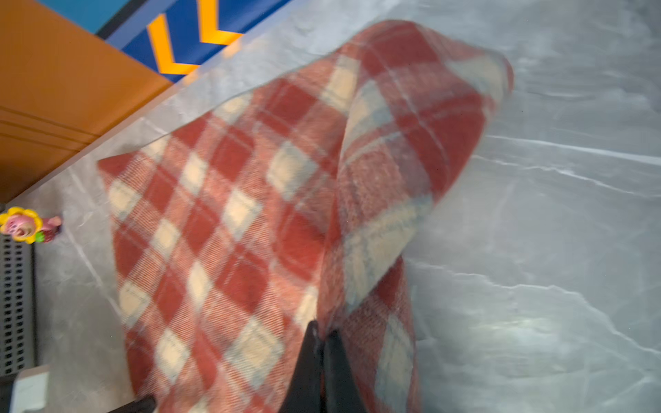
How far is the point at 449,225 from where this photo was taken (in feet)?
0.602

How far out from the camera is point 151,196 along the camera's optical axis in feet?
1.004

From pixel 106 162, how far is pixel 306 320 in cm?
35.8

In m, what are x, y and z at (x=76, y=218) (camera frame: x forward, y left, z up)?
(0.396, 0.420, -0.030)

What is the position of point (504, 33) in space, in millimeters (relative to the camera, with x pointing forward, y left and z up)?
(182, -143, 122)

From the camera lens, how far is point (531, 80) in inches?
6.77

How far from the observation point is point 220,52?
1.052 ft

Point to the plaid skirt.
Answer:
(393, 143)

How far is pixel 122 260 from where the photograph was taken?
0.312 metres

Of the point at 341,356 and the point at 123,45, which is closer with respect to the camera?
the point at 341,356

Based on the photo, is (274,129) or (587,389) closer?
(587,389)

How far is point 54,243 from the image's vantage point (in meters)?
0.415

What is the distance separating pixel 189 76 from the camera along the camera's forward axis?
34.2 centimetres

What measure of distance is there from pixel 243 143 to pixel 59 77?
0.927 feet

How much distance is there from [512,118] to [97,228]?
54.5cm

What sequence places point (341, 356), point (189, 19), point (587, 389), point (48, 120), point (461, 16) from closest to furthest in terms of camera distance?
point (341, 356) → point (587, 389) → point (461, 16) → point (189, 19) → point (48, 120)

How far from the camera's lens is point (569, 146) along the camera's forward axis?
6.31 inches

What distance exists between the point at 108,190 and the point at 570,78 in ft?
1.676

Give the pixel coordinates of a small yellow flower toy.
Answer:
[23, 225]
